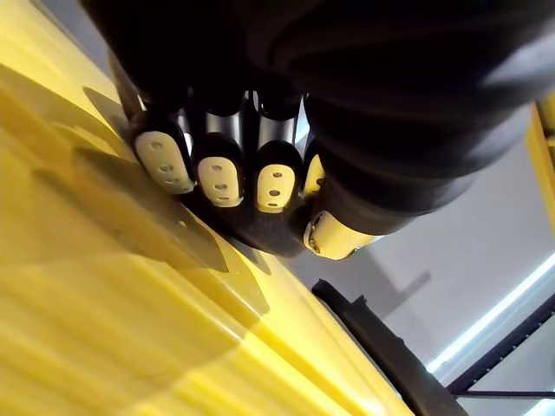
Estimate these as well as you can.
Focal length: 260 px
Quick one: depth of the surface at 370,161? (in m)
0.062 metres
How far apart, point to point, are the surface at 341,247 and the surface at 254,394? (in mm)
63 millimetres
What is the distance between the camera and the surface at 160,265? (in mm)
63 millimetres
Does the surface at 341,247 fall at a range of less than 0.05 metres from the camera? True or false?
false
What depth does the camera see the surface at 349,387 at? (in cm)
11.4 centimetres
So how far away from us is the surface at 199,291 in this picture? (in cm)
6.7 centimetres
